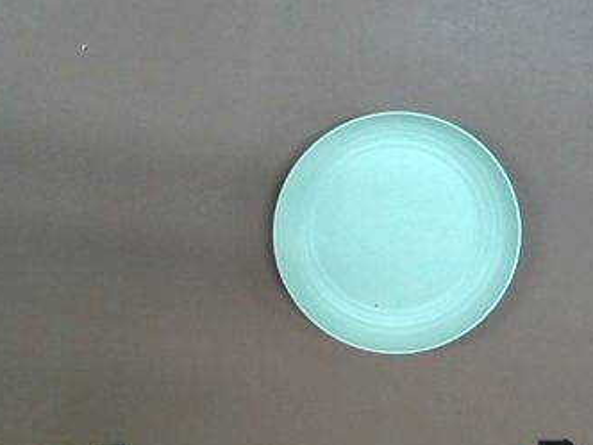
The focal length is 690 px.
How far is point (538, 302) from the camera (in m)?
0.663
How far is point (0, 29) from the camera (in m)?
0.618
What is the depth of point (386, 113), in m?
0.619
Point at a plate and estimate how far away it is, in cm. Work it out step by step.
Pixel: (397, 227)
Opposite edges: (274, 232), (520, 232)
Size in the image = 520 - 274 = 246 px
Physical size ≈ 22.5 cm
Depth = focal length · physical size / size in the image = 690 · 22.5 / 246 = 63.1 cm
